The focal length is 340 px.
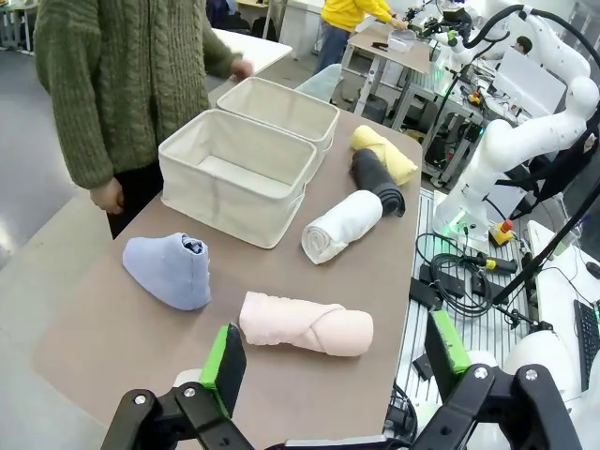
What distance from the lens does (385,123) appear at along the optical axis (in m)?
3.176

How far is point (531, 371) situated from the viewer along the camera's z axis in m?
0.077

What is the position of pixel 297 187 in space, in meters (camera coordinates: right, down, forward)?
(-0.001, -0.080, 0.658)

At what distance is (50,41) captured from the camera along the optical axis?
41.7cm

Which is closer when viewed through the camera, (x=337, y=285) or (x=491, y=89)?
(x=337, y=285)

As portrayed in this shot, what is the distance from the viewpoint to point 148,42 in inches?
22.75

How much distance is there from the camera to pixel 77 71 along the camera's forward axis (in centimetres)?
47.5

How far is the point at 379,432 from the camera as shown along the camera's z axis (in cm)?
48.2

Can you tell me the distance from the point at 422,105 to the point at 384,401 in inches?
122.92

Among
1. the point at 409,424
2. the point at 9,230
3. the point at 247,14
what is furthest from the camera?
the point at 247,14

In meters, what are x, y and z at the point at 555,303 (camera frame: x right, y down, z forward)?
(0.856, 0.246, 0.883)

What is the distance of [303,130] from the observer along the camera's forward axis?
0.967 meters

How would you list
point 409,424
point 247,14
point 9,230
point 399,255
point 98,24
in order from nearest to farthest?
point 98,24
point 409,424
point 399,255
point 9,230
point 247,14

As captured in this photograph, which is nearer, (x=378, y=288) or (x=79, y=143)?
(x=79, y=143)

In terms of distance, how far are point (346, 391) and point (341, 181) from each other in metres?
0.548

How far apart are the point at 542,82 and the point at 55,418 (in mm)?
3535

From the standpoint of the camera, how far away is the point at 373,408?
51.1cm

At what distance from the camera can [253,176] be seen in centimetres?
82.1

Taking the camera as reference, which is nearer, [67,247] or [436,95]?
[67,247]

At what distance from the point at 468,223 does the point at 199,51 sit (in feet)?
3.179

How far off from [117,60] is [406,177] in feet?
2.568

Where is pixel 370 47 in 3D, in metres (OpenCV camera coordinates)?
(0.500, -1.252, 2.076)

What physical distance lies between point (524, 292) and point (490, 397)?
1160 mm
